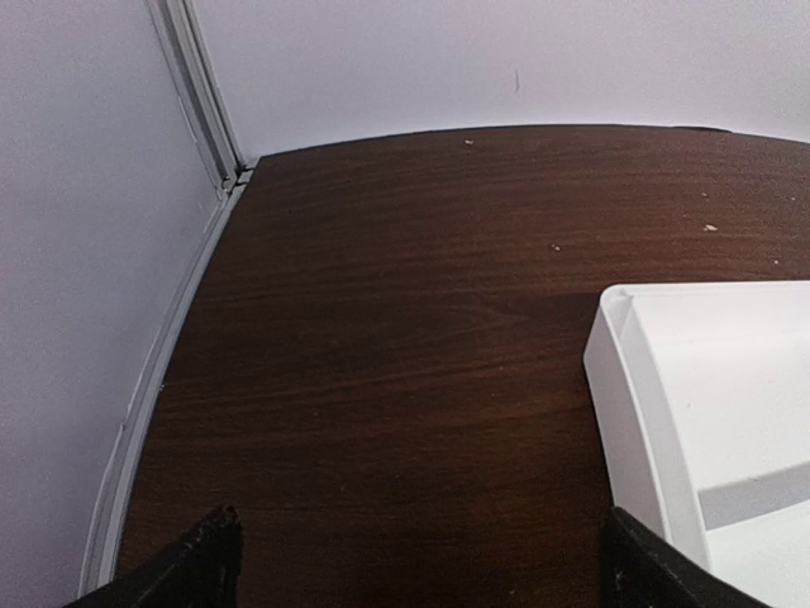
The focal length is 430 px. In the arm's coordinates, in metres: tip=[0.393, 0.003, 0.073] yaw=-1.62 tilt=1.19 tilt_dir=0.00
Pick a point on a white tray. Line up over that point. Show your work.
White tray: pixel (699, 367)
Where the gripper would land: (439, 575)
Error right in the picture ≈ 0.130 m
Error up in the picture ≈ 0.079 m
Picture right, in the arm's axes = (cos(yaw), sin(yaw)) = (cos(-1.62), sin(-1.62)) = (-0.049, -0.999)
Picture up, in the arm's axes = (-sin(yaw), cos(yaw)) = (0.999, -0.049)
Move = error right × picture right + error up × picture up = 0.130 × (-0.049, -0.999) + 0.079 × (0.999, -0.049) = (0.073, -0.134) m
Goal = tip + move = (0.393, 0.003) + (0.073, -0.134) = (0.466, -0.131) m
Length of the move = √(0.073² + (-0.134)²) = 0.153 m
Lined up before the move (within 0.02 m)? 0.153 ≥ 0.02, so no
